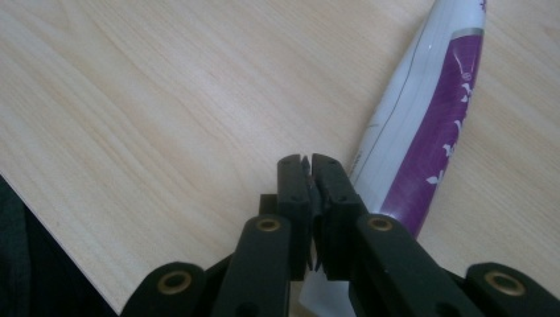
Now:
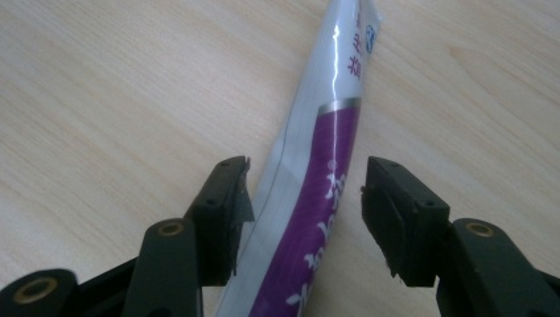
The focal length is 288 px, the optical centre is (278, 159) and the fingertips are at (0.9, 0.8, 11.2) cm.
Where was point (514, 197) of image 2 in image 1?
out of view
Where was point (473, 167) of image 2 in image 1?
out of view
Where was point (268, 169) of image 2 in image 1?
[390, 92]
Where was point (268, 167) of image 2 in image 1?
[389, 90]
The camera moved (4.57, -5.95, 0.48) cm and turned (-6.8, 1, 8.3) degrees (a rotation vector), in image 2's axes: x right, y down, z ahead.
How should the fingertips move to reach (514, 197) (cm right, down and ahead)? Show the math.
Match in image 1: out of view, so can't triangulate
Estimated depth ≈ 13.8 cm
Right of the camera = (x - centre x) * depth / focal length = (514 - 278) * 13.8 / 288 = 11.3 cm
Down from the camera = (y - centre y) * depth / focal length = (197 - 159) * 13.8 / 288 = 1.8 cm
Offset = (right, down, depth) - fingertips = (11.3, 1.8, 13.8) - (0.9, 0.8, 11.2) = (10.4, 1.0, 2.6) cm
Would closing now pinch that exact spot? no
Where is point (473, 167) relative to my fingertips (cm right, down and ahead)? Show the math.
Match in image 1: out of view, so can't triangulate
Estimated depth ≈ 14.0 cm
Right of the camera = (x - centre x) * depth / focal length = (473 - 278) * 14.0 / 288 = 9.5 cm
Down from the camera = (y - centre y) * depth / focal length = (167 - 159) * 14.0 / 288 = 0.4 cm
Offset = (right, down, depth) - fingertips = (9.5, 0.4, 14.0) - (0.9, 0.8, 11.2) = (8.6, -0.4, 2.8) cm
Would closing now pinch that exact spot? no
